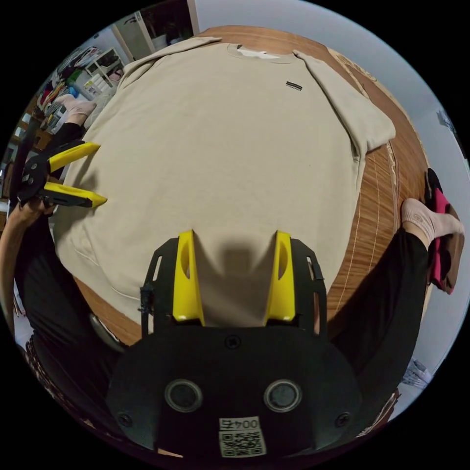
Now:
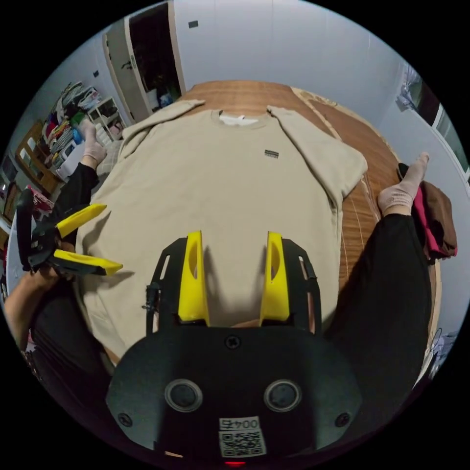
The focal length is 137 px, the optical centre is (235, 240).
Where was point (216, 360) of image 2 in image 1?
on the gripper
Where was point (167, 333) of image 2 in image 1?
on the gripper
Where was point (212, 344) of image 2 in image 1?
on the gripper
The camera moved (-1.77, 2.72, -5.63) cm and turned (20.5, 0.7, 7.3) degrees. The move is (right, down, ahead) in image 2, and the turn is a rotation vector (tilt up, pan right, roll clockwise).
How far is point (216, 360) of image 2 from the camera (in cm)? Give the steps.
In image 1: it moves with the camera, so can't triangulate
Depth ≈ 3.9 cm
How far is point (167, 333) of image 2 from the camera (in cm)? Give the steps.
In image 1: it moves with the camera, so can't triangulate
Depth ≈ 4.7 cm
